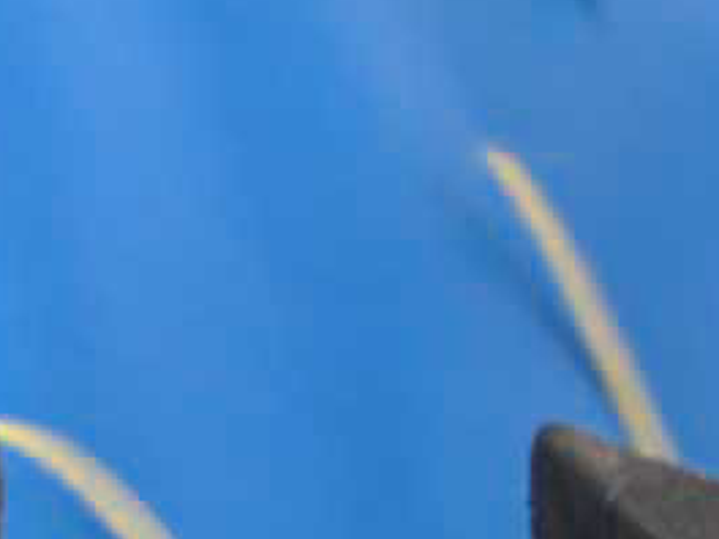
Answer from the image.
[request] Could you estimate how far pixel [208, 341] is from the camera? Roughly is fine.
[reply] Estimated at 32 cm.
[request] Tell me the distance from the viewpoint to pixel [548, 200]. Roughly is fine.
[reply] It's roughly 34 cm from the lens.
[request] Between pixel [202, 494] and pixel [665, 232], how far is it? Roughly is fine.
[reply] Approximately 10 cm.
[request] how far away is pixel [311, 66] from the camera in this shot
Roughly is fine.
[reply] 34 cm from the camera.
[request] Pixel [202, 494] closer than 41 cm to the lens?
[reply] yes
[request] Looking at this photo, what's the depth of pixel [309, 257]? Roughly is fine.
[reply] It's 33 cm away.
